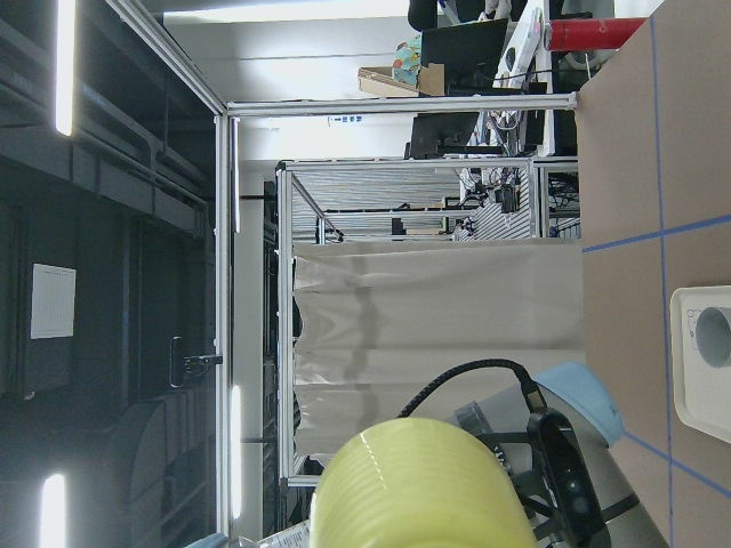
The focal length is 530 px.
Input: How far does the camera sit from pixel (581, 174), in centimetres? Roughly is fine. Don't use digits.
Output: One hundred thirty-two centimetres.
Input: which of pixel (689, 396) and pixel (581, 522) does the camera see from farther away
Output: Pixel (689, 396).
Input: What's the range from the camera to pixel (596, 43), in centimetres? Roughly is fine. Don't use digits.
Output: One hundred seventeen centimetres.
Input: Tell me the distance from the viewpoint to pixel (492, 103). [centimetres] Roughly is fine. Don't use digits.
Output: One hundred thirty-four centimetres.
Input: Taking 60 centimetres as the threshold, is pixel (687, 142) beyond it from the camera? (yes/no)
Output: Yes.
